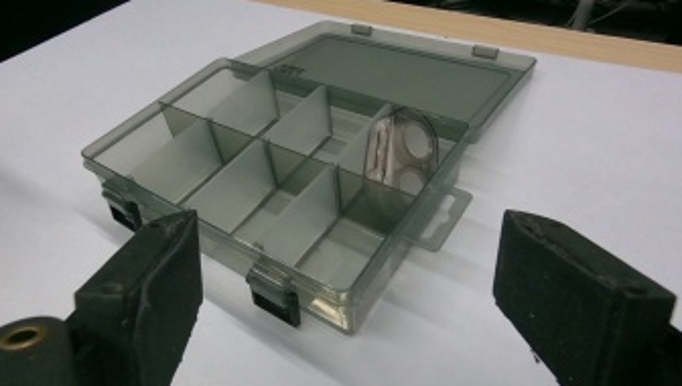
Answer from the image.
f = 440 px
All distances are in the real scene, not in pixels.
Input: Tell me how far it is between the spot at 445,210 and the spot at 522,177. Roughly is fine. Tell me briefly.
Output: About 3 inches apart.
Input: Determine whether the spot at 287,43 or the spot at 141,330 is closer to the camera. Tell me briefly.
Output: It looks like the spot at 141,330 is nearer.
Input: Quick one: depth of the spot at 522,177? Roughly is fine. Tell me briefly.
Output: Maybe 11 inches.
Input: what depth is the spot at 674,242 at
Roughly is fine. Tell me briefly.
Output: That's 9 inches.
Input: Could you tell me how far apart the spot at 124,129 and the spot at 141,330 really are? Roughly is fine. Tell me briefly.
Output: Best guess: 10 inches.
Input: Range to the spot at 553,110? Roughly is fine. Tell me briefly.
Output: Roughly 13 inches from the viewpoint.
